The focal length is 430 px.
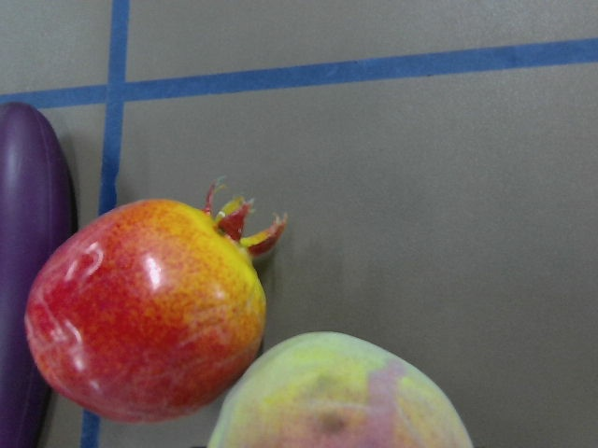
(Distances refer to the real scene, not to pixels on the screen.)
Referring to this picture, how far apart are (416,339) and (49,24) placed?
0.24 meters

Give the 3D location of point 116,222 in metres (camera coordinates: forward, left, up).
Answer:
(0.133, 0.056, 0.000)

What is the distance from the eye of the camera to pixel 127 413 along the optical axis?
0.13 m

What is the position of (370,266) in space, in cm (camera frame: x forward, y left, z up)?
(17.9, -2.9, -1.8)

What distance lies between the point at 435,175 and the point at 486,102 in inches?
1.43

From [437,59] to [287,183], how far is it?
8.3 centimetres

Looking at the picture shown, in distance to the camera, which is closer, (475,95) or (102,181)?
(475,95)

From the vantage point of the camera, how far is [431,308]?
17.2cm

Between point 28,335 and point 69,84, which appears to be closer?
point 28,335

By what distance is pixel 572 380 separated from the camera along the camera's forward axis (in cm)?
15.8

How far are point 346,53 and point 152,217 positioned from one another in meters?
0.11

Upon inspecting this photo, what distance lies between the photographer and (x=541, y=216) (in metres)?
0.17

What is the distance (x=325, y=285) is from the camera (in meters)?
0.18

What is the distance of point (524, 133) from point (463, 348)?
88 mm

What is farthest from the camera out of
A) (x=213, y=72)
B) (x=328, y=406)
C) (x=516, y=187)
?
(x=213, y=72)

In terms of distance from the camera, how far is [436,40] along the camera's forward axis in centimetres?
18.3

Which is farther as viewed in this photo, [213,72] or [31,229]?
[213,72]

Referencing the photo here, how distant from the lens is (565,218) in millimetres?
165

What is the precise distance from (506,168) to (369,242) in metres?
0.06

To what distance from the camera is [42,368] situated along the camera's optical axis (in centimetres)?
13.1

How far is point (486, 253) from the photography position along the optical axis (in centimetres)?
17.0

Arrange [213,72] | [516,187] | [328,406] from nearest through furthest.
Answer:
[328,406] → [516,187] → [213,72]

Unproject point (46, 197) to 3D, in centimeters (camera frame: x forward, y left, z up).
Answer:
(18.7, 11.0, 1.1)
